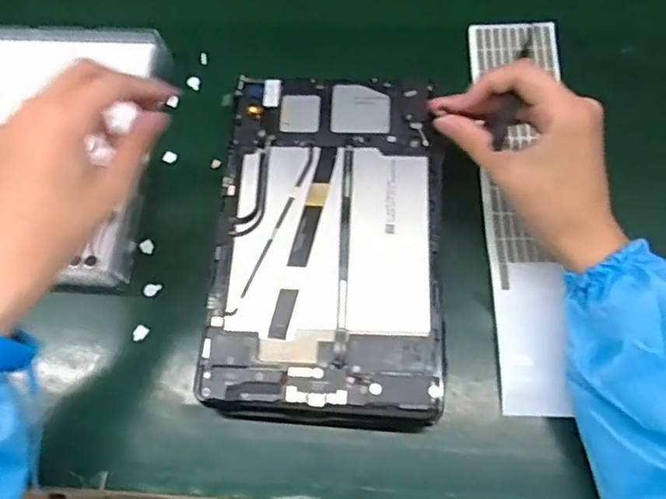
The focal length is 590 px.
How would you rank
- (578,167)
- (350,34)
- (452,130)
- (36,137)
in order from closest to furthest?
(36,137), (578,167), (452,130), (350,34)

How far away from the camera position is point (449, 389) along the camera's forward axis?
0.40 m

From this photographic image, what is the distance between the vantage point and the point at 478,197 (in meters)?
0.45

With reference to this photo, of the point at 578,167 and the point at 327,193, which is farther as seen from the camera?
the point at 327,193

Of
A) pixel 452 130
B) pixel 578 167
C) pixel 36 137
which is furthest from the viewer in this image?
pixel 452 130

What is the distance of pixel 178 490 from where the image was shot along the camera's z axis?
0.39 metres

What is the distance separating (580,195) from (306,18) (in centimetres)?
31.6

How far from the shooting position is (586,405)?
354 mm

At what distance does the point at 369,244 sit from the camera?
39.8 cm

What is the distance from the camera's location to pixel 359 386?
363 millimetres

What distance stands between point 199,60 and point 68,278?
8.63 inches

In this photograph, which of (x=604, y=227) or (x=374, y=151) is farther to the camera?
(x=374, y=151)

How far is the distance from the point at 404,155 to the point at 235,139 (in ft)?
0.40

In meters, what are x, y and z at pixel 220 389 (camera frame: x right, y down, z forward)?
(-0.069, 0.087, 0.366)

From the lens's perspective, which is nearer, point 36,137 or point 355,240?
point 36,137

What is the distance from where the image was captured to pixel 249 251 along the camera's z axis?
0.40 m

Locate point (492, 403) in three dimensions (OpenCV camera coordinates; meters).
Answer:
(0.106, 0.103, 0.394)

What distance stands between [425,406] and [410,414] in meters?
0.01

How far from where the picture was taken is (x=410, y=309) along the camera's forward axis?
14.92 inches

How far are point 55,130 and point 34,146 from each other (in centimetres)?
1.5

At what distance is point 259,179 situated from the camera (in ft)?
1.38

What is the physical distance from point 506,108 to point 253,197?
178mm

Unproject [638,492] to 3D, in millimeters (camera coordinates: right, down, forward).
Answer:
(174, 138, 338)
